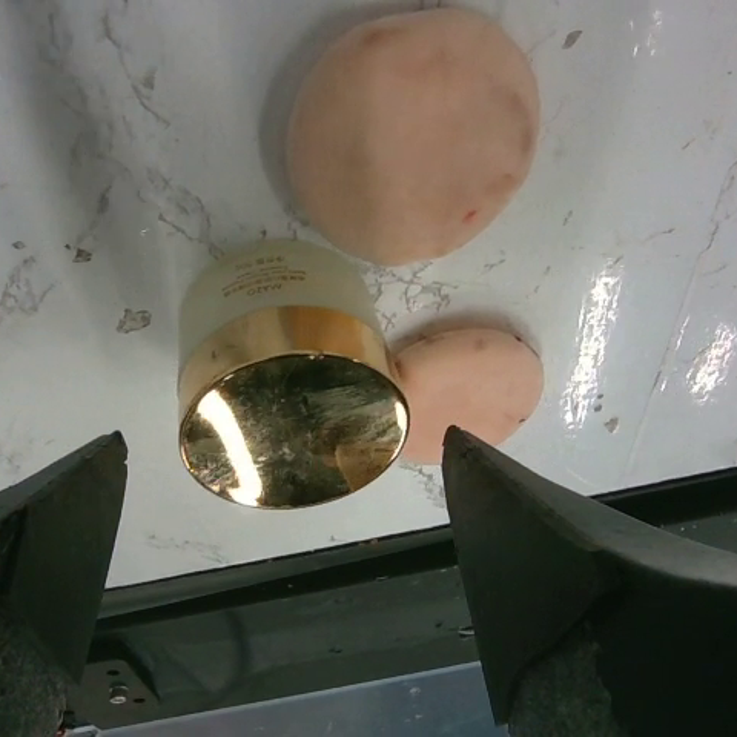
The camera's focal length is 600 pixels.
A vertical line sweeps across the photo from left to right. Which does it reach last, the jar at pixel (287, 403) or the smaller disc at pixel (475, 390)?

The smaller disc

Would the larger disc at pixel (413, 131) need a longer hook than the smaller disc at pixel (475, 390) to pull it in to the camera?

No

If a detector's box for the larger disc at pixel (413, 131) landed squarely on the jar at pixel (287, 403), is the box displaced to the right or left of where it belongs?

Left

